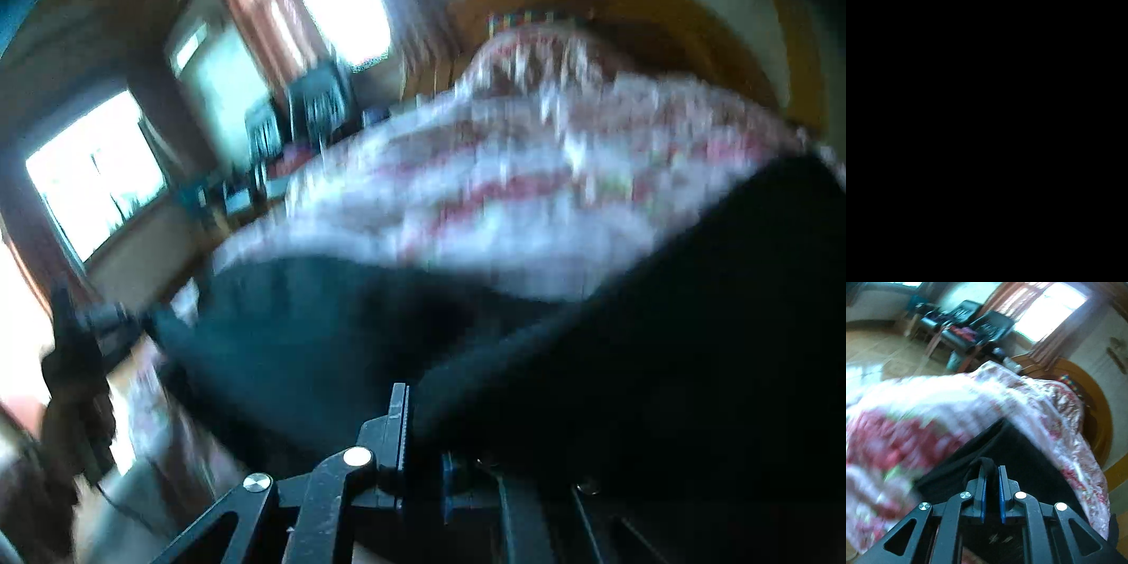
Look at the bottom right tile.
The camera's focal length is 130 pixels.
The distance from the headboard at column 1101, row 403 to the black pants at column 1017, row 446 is 2030 mm.
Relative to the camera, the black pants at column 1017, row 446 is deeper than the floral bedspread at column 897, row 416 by 59 mm.
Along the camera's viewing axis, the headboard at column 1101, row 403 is 1389 mm out.
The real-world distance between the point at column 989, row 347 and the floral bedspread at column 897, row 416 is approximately 1782 mm.
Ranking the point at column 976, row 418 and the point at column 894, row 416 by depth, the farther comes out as the point at column 976, row 418.
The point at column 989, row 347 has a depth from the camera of 1593 mm.
